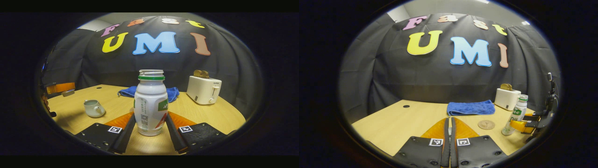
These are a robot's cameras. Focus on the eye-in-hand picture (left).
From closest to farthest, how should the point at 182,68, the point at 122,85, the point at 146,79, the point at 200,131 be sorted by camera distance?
the point at 200,131, the point at 146,79, the point at 182,68, the point at 122,85

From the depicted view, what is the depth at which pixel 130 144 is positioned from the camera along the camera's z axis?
0.416 ft

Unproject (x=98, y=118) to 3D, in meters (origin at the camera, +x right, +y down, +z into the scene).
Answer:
(-0.172, 0.106, 0.205)

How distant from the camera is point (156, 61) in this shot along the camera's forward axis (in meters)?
0.526

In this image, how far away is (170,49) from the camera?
18.28 inches

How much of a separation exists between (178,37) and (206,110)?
57.8 centimetres

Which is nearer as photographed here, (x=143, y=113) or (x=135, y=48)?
(x=143, y=113)

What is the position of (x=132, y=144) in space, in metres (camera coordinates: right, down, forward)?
(-0.034, 0.132, 0.124)

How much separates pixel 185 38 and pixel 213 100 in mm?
516

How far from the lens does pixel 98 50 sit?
621 millimetres

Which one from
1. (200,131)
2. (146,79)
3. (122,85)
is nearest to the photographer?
(200,131)

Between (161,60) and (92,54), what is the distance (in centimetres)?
84.6

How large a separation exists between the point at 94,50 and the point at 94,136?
1061 millimetres

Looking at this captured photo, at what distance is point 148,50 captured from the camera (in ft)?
1.680

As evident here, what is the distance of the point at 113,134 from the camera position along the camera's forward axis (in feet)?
0.205

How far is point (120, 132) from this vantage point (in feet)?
0.229

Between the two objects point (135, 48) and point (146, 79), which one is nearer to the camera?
point (146, 79)

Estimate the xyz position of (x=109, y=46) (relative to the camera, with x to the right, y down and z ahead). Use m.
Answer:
(-0.393, -0.523, 0.575)

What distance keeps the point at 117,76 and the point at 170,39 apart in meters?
0.575

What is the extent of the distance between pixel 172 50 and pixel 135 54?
0.946ft

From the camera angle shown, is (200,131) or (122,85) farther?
(122,85)

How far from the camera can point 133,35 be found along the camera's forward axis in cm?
49.0

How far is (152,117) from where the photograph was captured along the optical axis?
11.1 cm
